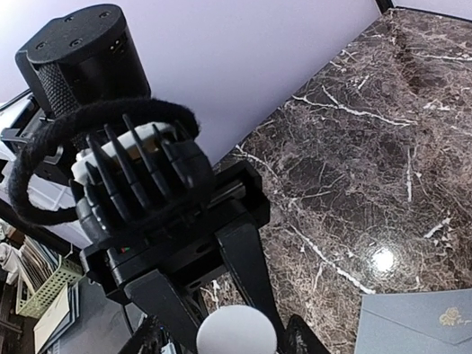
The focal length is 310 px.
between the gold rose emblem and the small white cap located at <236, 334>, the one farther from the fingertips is the gold rose emblem.
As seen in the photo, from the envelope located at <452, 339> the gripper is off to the left.
